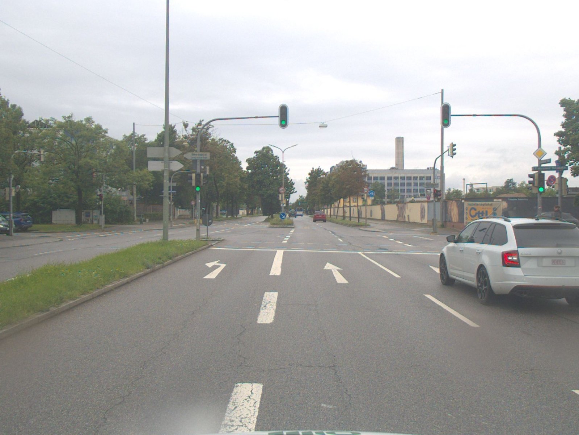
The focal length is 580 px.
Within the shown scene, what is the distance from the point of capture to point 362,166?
63726mm

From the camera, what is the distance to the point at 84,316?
8237 millimetres

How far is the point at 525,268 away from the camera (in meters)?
8.55

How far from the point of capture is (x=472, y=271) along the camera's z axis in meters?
10.9

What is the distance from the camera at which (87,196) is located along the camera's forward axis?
62.2 m

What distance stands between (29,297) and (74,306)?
705 millimetres

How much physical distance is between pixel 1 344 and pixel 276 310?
398cm

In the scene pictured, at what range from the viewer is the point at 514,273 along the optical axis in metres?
9.02

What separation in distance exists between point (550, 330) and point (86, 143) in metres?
54.2

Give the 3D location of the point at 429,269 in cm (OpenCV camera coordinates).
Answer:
(382, 137, 1603)

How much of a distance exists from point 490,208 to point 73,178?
3747cm

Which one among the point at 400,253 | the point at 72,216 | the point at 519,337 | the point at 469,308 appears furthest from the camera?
the point at 72,216

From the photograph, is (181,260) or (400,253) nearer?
(181,260)

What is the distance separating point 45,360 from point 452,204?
45.8m

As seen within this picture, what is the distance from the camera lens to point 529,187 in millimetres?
26818

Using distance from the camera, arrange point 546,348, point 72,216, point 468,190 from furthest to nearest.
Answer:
1. point 72,216
2. point 468,190
3. point 546,348

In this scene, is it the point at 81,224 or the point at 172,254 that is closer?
the point at 172,254

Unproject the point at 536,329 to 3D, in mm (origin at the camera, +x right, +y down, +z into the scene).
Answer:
(3388, 1458, 8064)

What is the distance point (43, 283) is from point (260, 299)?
3883 millimetres

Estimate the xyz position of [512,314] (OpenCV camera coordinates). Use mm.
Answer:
(3482, 1439, 9155)

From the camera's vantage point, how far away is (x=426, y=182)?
147ft

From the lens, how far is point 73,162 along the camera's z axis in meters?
56.2

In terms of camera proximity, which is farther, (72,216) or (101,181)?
(72,216)
